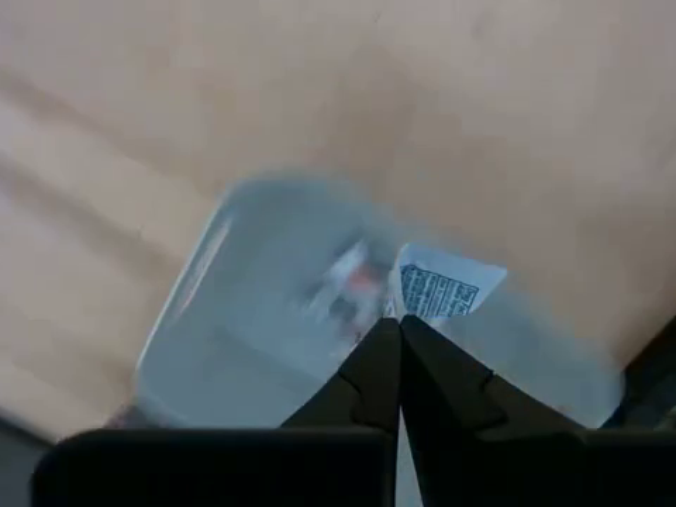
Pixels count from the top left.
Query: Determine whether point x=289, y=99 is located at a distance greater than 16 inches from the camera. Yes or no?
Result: no
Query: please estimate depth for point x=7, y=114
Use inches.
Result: 10.4 inches
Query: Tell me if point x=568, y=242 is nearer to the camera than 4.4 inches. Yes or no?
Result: no
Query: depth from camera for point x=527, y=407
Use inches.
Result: 2.4 inches
